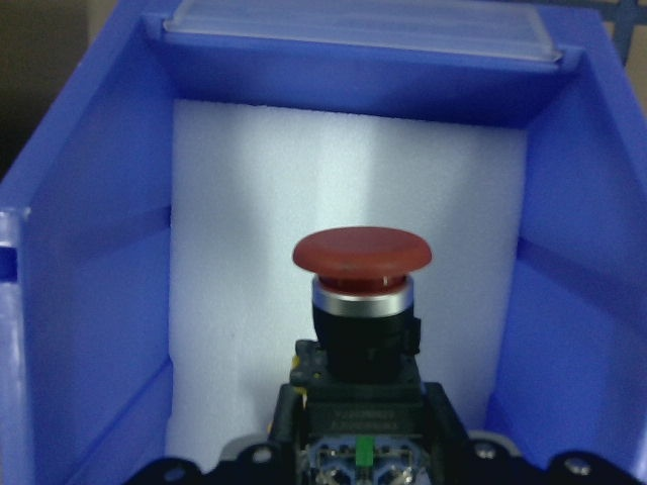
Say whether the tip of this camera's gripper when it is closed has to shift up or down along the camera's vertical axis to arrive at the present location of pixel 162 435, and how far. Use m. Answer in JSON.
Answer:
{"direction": "down", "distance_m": 0.044}

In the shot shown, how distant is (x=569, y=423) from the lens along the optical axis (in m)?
0.177

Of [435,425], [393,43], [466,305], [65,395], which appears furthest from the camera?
[466,305]

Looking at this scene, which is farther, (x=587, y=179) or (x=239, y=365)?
(x=239, y=365)

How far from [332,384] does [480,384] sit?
0.449 ft

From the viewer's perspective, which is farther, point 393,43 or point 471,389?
point 471,389

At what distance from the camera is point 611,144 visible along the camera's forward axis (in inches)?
6.38

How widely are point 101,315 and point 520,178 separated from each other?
19.3cm

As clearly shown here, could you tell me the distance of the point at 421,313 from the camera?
0.240 m

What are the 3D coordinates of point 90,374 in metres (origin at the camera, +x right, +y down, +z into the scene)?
(-0.086, 0.048, 0.171)

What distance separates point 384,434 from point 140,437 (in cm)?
14.3

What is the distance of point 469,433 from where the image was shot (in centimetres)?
11.6

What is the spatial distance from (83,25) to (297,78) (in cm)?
13.7

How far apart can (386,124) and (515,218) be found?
3.05 inches

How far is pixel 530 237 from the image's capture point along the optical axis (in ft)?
0.716

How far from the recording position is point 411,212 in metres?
0.231

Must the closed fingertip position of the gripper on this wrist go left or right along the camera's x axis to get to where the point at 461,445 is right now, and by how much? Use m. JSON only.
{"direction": "right", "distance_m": 0.021}

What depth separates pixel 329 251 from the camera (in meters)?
0.137

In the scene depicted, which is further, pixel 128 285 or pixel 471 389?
pixel 471 389

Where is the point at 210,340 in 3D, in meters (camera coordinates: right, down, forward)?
(-0.060, 0.051, 0.247)

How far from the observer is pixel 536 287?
0.210 m

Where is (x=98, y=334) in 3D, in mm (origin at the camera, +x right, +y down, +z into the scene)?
(-84, 34, 174)

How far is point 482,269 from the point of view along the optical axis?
234 mm

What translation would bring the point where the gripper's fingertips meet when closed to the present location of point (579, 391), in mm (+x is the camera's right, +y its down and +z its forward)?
(81, -3, 12)

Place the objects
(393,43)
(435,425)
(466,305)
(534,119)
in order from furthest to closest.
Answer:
(466,305) > (534,119) > (393,43) > (435,425)

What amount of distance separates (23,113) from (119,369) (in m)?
0.166

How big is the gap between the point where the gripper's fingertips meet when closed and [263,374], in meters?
0.100
